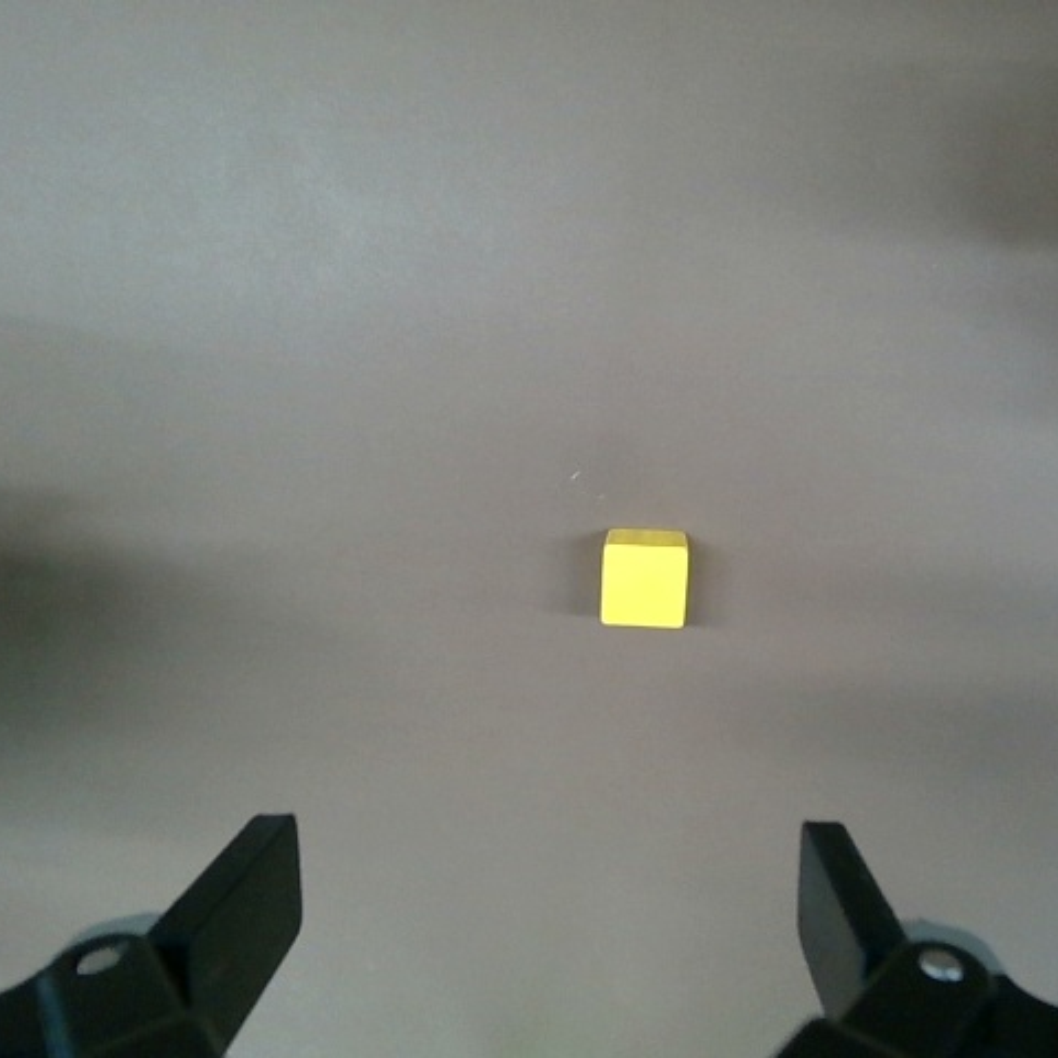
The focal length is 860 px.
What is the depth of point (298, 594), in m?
0.560
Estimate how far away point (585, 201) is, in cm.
50.1
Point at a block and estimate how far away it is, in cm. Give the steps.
Position in the image: (644, 560)
Endpoints: (602, 578), (686, 578)
Size in pixels = 686 - 602 = 84 px
Real size ≈ 4.8 cm
Depth = focal length × real size / size in pixels = 860 × 4.8 / 84 = 49.1 cm
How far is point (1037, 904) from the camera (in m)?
0.573
